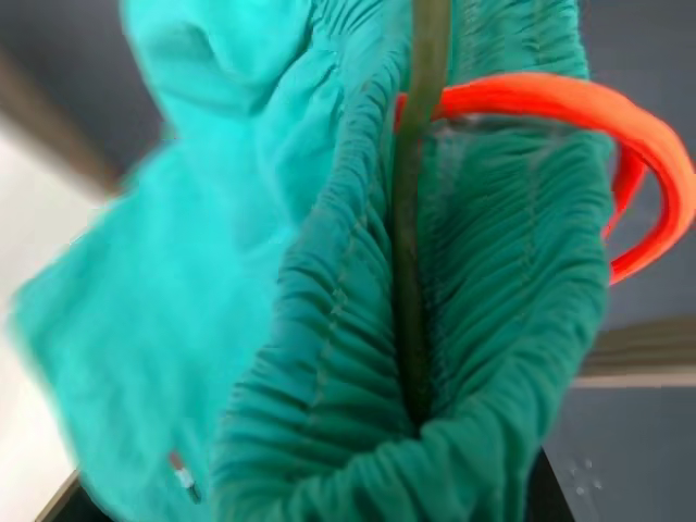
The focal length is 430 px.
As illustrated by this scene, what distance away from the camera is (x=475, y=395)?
6.3 cm

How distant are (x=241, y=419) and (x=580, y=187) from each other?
70 millimetres

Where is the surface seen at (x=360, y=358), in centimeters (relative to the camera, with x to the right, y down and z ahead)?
(0.3, 1.6, 7.0)

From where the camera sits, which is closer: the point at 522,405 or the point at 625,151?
the point at 522,405

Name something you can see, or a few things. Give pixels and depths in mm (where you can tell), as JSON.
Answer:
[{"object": "orange drawstring", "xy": [610, 131], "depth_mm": 79}, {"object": "wire hanger", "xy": [406, 207]}]

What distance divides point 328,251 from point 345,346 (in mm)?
16

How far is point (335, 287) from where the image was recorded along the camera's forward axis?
7.0cm

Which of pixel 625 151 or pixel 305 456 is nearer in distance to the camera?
pixel 305 456

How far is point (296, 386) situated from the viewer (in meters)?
0.067

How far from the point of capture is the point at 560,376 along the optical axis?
62 mm

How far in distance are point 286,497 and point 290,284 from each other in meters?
0.031

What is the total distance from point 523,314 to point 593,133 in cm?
3.7

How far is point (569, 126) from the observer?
0.080 meters

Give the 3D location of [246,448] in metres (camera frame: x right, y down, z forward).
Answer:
(-0.015, 0.028, 0.064)

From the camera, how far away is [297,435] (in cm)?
6.5

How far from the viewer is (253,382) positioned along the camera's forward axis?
6.8 cm

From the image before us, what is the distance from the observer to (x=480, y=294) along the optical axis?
0.074 metres
